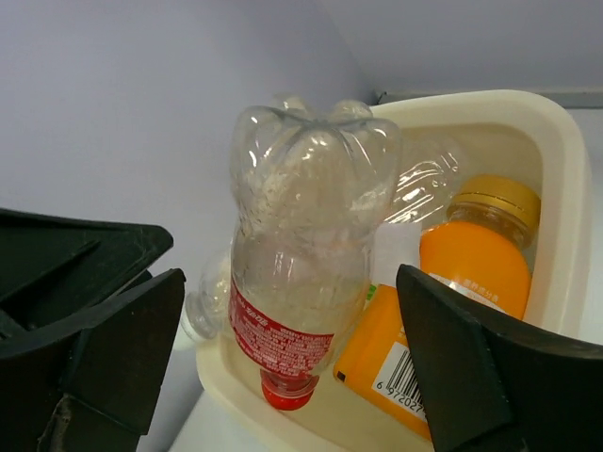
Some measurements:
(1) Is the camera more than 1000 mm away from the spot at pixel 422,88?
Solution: No.
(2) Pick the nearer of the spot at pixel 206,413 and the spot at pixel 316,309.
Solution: The spot at pixel 316,309.
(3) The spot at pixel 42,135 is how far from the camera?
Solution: ~390 mm.
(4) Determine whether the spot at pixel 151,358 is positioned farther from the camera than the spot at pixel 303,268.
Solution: No.
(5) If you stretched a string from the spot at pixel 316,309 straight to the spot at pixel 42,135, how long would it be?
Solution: ~394 mm.
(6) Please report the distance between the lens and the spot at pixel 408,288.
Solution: ~135 mm.
